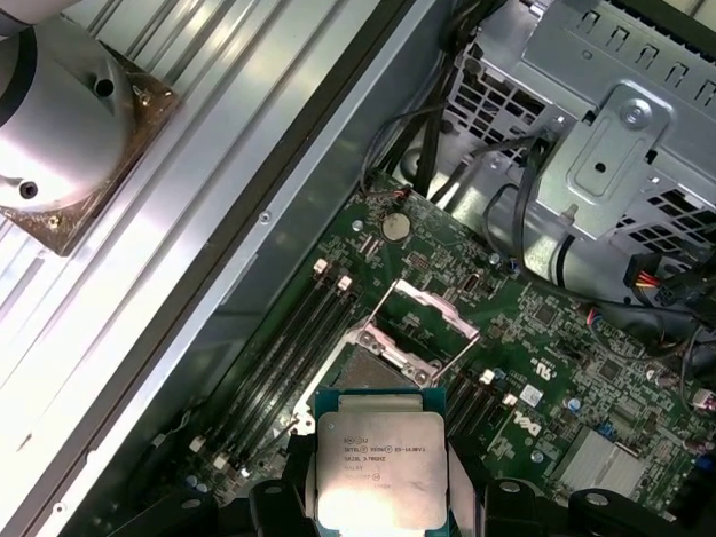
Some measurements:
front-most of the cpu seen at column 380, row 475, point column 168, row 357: cpu seen at column 380, row 475
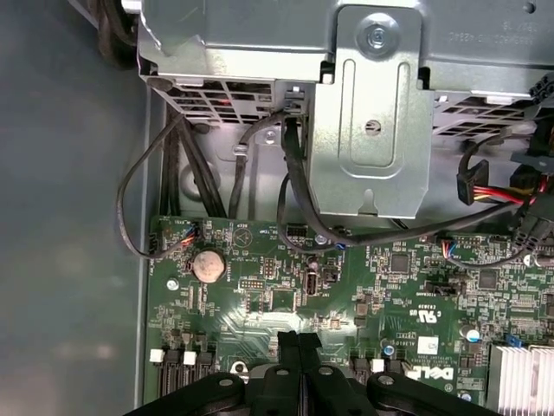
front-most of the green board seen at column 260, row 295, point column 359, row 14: point column 359, row 14
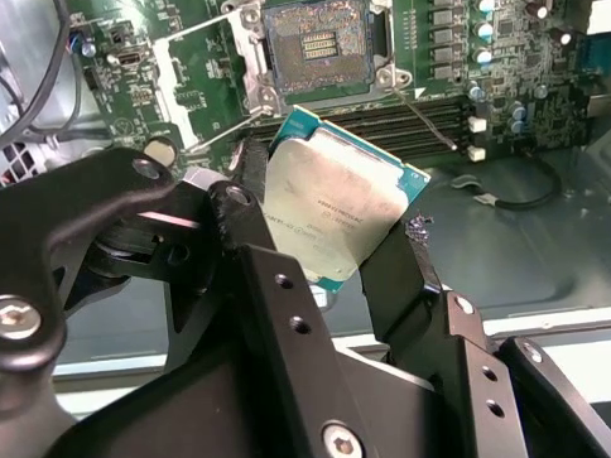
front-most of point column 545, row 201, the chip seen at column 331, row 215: chip seen at column 331, row 215
